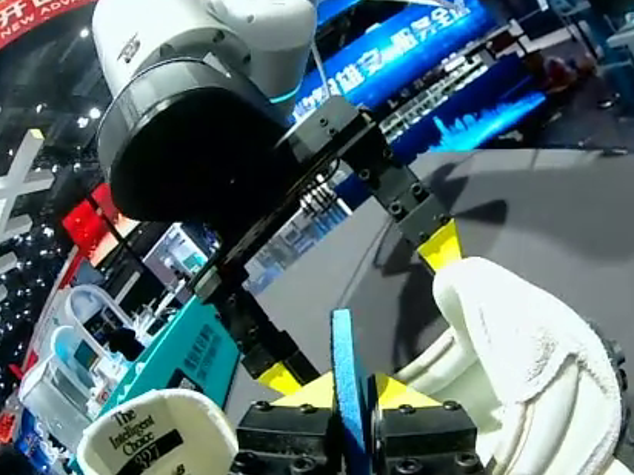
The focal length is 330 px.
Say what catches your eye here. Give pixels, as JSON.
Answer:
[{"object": "insole", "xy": [347, 349]}, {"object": "tongue", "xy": [150, 449]}]

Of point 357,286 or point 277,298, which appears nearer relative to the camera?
point 357,286

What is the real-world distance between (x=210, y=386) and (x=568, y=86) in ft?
12.226

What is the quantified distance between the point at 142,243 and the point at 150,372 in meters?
5.261

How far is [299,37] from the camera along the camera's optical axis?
0.261 meters

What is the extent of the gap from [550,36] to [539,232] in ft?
13.895

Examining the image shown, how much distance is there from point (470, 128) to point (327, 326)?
2.247 meters

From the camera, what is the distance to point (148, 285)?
4.933 metres

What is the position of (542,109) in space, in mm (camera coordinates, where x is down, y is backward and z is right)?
(-1257, -2349, 2044)

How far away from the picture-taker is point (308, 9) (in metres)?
0.258

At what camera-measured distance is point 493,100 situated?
82.16 inches

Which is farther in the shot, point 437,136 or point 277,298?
point 437,136

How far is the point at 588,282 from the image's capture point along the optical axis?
0.165 metres

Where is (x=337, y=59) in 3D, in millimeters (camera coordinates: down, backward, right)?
(-1211, -1977, 97)

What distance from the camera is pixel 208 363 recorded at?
1.666 ft

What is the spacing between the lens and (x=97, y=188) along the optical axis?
4282mm

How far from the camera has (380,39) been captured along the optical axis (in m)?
1.929

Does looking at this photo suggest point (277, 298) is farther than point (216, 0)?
Yes
